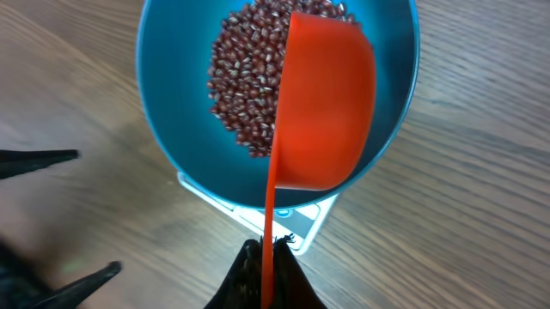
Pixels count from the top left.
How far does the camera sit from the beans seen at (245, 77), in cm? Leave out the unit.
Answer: 20.3
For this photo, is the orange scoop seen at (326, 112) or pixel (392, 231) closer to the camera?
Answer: orange scoop seen at (326, 112)
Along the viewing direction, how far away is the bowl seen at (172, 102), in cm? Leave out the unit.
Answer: 19.9
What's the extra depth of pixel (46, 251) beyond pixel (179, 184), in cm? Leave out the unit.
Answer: 11.3
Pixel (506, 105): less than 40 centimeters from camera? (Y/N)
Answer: Y.
